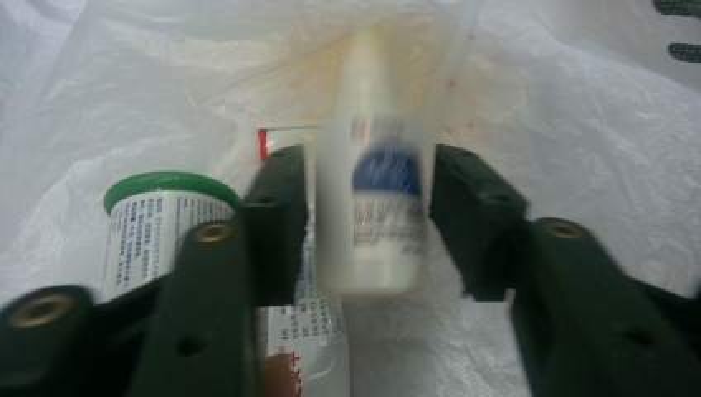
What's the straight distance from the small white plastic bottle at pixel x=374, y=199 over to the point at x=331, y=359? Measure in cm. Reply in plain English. roughly 5.4 cm
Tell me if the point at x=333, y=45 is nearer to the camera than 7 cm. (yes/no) no
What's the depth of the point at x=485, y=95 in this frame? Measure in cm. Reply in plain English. The depth is 16.8 cm.
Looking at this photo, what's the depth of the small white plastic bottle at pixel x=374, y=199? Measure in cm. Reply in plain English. The small white plastic bottle at pixel x=374, y=199 sits about 8.0 cm away.
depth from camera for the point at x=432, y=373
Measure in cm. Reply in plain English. 11.5 cm.
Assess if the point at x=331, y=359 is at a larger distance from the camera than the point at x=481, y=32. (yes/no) no
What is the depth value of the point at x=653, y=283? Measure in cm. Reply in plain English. Roughly 13.3 cm.
